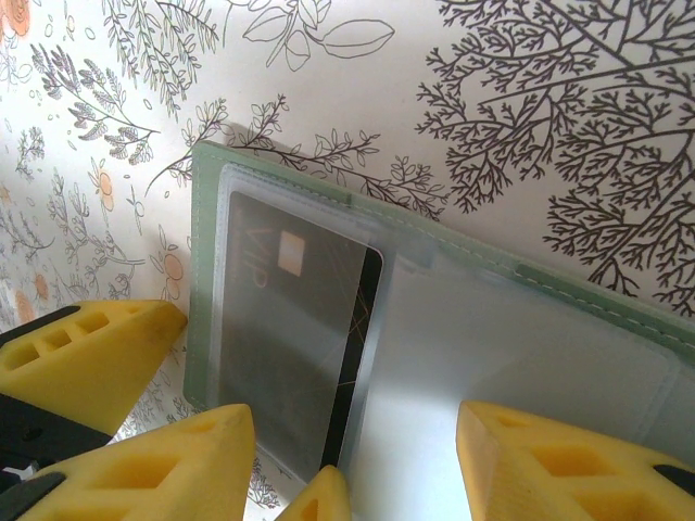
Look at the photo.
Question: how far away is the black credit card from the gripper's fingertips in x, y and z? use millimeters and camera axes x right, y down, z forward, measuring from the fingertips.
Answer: -15, -30, 23

